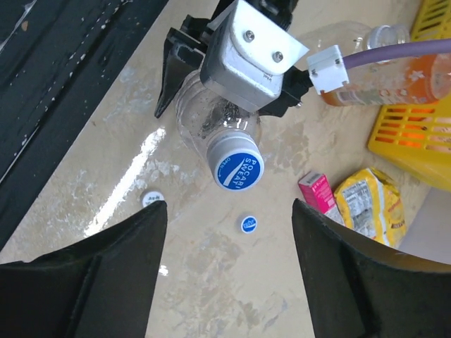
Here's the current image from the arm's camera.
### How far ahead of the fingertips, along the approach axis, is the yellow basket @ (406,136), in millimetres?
~263 mm

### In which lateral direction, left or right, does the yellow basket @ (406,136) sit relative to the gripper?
right

